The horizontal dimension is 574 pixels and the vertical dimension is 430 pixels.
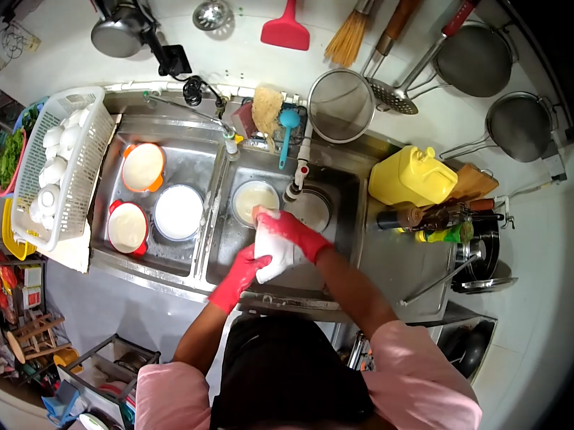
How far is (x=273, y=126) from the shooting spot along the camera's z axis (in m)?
0.578

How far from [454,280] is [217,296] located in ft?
3.639

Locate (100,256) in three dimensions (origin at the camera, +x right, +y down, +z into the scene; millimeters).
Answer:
(-682, 153, 587)

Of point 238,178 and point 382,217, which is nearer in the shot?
point 382,217

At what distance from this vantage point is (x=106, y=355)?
3.237 feet

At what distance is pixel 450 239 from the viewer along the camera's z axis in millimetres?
571

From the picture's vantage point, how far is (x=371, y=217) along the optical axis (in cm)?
74.7

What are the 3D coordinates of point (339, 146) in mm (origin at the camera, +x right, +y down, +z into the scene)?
(191, -244, 748)

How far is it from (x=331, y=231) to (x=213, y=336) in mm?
652

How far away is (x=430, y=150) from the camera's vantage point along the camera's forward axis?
1.445ft

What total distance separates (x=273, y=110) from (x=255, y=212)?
273 mm

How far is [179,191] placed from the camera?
113.6 centimetres

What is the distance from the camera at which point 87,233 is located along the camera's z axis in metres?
0.566

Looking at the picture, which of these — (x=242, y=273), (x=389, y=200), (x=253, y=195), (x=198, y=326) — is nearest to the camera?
(x=198, y=326)

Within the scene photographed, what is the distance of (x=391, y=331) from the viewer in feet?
0.958

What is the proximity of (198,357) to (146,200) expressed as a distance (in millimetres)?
629

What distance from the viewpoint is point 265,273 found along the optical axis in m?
0.568

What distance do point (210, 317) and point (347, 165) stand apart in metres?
0.667

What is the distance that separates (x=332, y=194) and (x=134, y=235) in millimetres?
851

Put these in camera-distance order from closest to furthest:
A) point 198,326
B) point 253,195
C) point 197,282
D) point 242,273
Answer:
point 198,326 → point 242,273 → point 197,282 → point 253,195

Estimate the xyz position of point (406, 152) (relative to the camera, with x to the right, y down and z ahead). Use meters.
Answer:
(0.340, -0.176, 0.541)

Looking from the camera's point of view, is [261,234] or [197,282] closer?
[261,234]

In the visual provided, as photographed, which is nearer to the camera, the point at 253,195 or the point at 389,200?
the point at 389,200
